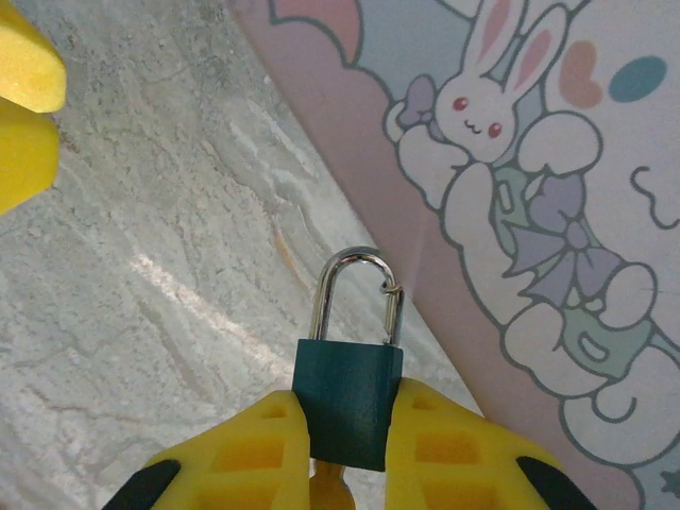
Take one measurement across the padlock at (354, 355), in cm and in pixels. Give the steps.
True size ≈ 2.3 cm
Opposite edges: (297, 346), (402, 364)
Size in the image = √((402 − 297)² + (364 − 346)²) = 107 px
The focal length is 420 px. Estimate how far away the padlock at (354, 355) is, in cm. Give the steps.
Distance from the camera = focal length × true size ÷ size in the image = 420 × 2.3 ÷ 107 = 9.0 cm
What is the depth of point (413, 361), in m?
0.149
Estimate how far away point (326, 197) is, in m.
0.141
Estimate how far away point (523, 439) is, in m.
0.067
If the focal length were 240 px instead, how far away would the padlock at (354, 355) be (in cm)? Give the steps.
Distance from the camera = focal length × true size ÷ size in the image = 240 × 2.3 ÷ 107 = 5.2 cm
